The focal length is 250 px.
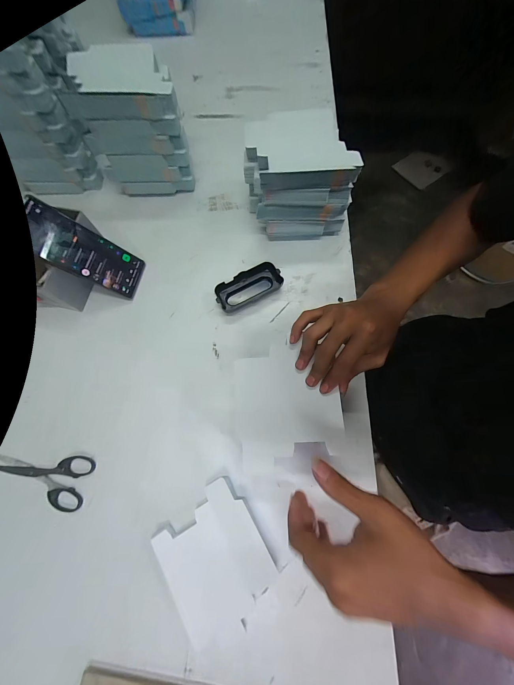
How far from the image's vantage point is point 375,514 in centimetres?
20.2

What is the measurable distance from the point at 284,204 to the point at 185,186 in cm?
22.1

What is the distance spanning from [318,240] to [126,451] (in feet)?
1.53

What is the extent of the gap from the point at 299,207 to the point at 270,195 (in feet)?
0.17

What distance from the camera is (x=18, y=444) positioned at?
0.37 metres

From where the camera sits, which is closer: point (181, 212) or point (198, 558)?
point (198, 558)

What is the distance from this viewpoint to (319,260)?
17.54 inches

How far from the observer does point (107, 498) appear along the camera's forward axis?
0.34 metres

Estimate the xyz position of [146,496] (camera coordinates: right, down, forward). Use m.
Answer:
(-0.152, 0.212, 0.342)

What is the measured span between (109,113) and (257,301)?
347mm

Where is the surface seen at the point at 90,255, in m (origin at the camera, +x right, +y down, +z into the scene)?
(-0.258, -0.136, 0.387)

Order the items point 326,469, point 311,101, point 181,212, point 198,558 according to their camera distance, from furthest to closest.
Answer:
point 311,101
point 181,212
point 198,558
point 326,469

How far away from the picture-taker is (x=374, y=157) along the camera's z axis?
118.8cm

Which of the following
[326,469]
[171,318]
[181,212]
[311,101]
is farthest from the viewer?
[311,101]

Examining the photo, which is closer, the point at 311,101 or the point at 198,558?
the point at 198,558

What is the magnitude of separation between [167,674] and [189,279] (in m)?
0.52

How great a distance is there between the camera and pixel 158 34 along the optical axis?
668mm

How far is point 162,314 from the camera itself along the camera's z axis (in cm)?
42.3

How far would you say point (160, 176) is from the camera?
45.5 centimetres

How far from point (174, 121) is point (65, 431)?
1.635 feet

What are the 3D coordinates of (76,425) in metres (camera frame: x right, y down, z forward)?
(-0.266, 0.123, 0.369)

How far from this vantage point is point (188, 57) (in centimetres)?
65.9

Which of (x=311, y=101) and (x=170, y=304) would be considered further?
(x=311, y=101)
